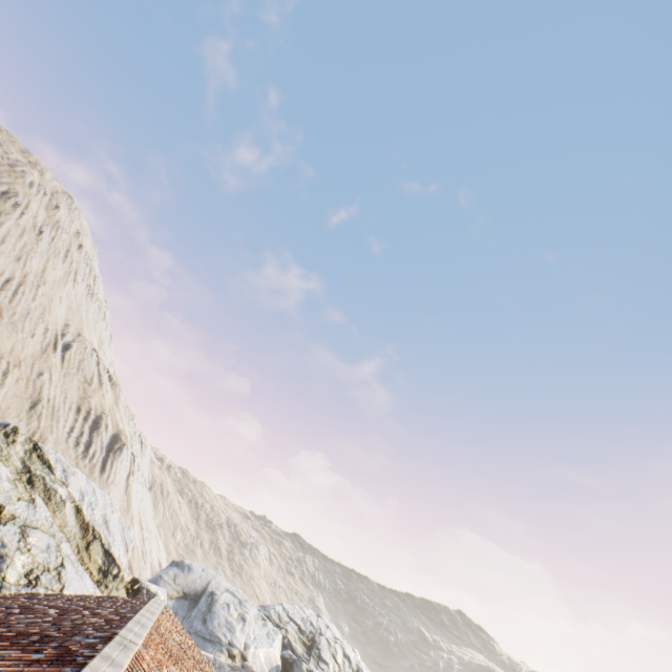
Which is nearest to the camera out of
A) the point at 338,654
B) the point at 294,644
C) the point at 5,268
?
the point at 294,644

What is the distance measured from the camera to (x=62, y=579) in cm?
1270

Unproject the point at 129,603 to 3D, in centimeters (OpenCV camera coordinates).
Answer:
(-642, 832, 1046)

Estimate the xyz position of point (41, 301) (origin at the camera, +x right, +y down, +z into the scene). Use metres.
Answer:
(-39.09, -4.53, 44.59)

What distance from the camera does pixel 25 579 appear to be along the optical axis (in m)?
11.4

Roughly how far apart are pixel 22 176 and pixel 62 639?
70447 millimetres

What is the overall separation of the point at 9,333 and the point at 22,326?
278cm

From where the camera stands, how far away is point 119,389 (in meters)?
54.0

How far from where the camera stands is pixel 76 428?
124 feet

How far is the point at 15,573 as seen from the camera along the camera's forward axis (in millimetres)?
11273

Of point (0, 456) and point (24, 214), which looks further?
point (24, 214)

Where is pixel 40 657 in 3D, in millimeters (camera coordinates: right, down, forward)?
(-4062, 4422, 4617)

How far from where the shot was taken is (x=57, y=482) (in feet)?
51.6

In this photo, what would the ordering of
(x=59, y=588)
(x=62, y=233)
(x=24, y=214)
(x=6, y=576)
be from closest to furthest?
(x=6, y=576) → (x=59, y=588) → (x=24, y=214) → (x=62, y=233)

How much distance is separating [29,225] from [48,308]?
1335 cm

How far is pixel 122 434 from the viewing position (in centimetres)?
4459

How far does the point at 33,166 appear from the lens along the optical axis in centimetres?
5969

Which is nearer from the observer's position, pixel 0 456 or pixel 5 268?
pixel 0 456

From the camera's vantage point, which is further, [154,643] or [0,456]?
[0,456]

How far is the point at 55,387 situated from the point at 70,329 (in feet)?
47.0

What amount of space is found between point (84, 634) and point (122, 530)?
50.4 ft

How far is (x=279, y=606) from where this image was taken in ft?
93.3

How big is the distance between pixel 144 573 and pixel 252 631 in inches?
865
